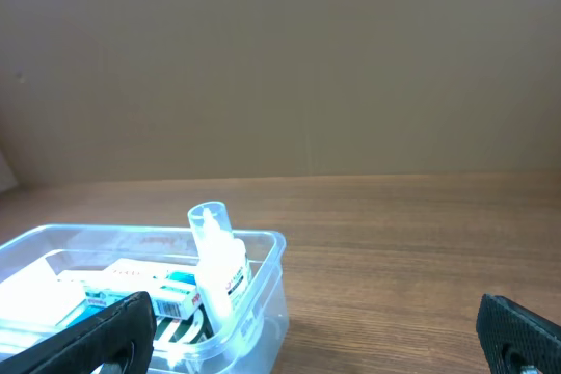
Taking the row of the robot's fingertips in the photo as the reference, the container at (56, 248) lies above it.
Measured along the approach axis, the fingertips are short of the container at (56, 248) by 25.3 centimetres.
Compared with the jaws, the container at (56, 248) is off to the left.
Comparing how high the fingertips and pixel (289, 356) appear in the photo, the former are higher.
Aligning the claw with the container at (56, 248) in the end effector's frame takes 31.8 centimetres left and 16.0 centimetres down.
